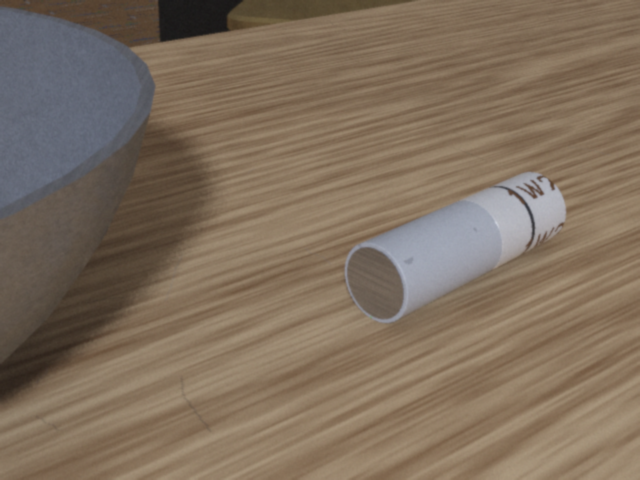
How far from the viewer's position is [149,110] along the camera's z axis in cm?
18.7

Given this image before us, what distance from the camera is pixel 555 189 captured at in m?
0.276

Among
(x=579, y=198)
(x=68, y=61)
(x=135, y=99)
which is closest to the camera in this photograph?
(x=135, y=99)

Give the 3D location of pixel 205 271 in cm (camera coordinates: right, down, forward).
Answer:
(-3.1, 0.9, 26.6)

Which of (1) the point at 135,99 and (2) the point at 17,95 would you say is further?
(2) the point at 17,95

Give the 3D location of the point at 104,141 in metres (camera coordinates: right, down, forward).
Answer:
(-0.050, -0.023, 0.224)

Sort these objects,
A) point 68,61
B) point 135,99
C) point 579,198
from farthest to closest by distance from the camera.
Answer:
point 579,198 → point 68,61 → point 135,99

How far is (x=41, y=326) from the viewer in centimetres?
23.8

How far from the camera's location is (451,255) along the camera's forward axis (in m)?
0.243

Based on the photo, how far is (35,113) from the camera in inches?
9.93

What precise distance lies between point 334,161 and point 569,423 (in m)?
0.158

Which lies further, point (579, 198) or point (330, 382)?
point (579, 198)

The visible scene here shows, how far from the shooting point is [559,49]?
489 millimetres

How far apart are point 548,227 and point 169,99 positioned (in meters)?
0.188

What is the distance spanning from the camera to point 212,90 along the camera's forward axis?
1.356 ft

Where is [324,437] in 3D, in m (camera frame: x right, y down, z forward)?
(0.001, 0.041, 0.201)

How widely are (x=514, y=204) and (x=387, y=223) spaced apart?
0.046 m

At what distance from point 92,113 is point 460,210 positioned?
97 millimetres

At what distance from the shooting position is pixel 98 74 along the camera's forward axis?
234mm

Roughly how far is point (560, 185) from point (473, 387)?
0.423 ft

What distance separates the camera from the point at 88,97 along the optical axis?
237mm

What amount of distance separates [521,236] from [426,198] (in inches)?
2.23

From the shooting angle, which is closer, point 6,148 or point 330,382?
point 330,382
